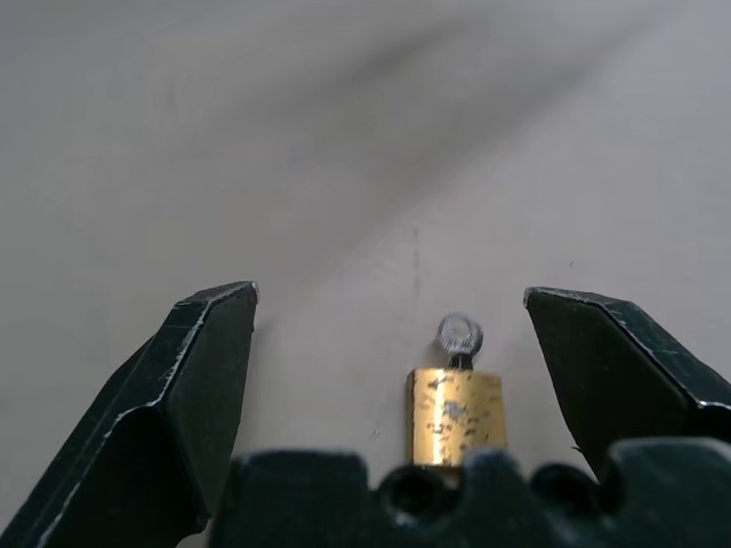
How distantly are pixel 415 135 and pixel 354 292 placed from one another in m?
0.07

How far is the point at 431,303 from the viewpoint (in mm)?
125

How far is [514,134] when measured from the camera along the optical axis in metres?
0.17

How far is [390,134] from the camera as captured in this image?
158mm

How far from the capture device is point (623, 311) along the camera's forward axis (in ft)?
0.24

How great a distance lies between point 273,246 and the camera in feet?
0.42

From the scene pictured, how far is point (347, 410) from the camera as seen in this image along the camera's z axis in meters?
0.11

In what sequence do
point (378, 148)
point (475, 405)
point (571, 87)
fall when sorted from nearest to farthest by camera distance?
point (475, 405)
point (378, 148)
point (571, 87)

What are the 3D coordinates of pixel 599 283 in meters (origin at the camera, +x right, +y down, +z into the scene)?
(0.070, 0.004, 0.134)

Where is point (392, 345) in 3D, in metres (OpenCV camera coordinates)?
(0.008, 0.019, 0.116)

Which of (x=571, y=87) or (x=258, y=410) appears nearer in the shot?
(x=258, y=410)

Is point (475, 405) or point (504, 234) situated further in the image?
point (504, 234)

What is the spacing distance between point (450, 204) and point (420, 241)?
1.9 cm

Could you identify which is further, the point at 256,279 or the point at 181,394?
the point at 256,279

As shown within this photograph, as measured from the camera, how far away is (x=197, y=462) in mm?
63

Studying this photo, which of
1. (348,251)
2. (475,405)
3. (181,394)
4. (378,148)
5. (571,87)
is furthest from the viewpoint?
(571,87)

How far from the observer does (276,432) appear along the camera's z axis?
102 mm

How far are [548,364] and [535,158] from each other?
3.78 inches

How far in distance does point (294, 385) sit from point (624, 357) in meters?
0.07

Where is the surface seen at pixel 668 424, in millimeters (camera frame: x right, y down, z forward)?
(42, 21, 61)

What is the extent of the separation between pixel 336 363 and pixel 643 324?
6.7 centimetres

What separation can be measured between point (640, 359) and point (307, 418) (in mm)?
69

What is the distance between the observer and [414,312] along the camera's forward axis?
0.12 meters
